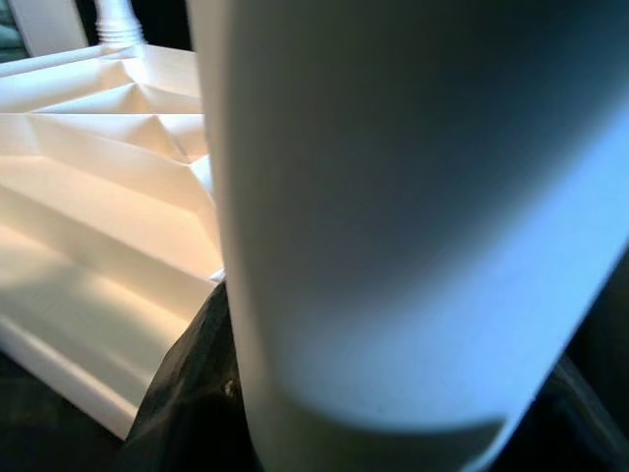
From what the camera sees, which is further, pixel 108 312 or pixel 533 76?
pixel 108 312

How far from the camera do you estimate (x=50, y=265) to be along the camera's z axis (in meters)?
0.209

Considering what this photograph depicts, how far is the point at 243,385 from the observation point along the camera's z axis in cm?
6.1

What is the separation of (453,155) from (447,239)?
0.010 metres

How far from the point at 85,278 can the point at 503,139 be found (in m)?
0.211

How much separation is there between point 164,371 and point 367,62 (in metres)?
0.056

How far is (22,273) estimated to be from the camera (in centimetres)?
20.1

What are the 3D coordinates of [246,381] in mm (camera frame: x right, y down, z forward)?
(-10, 23, 60)

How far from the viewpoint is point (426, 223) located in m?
0.047

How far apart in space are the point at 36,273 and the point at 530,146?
9.10 inches

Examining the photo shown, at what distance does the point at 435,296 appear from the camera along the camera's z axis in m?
0.051

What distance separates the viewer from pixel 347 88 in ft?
0.140

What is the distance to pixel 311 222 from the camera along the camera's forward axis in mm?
50

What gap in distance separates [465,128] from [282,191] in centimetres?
2.2

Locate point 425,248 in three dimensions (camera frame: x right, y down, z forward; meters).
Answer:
(0.013, 0.002, 0.048)

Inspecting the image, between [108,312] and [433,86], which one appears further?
[108,312]

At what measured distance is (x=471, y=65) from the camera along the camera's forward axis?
0.040 metres

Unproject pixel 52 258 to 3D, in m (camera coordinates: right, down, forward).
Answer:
(-0.141, 0.014, 0.214)

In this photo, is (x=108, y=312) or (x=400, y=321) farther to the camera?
(x=108, y=312)

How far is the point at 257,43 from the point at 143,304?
166mm

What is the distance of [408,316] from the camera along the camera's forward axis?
0.172ft
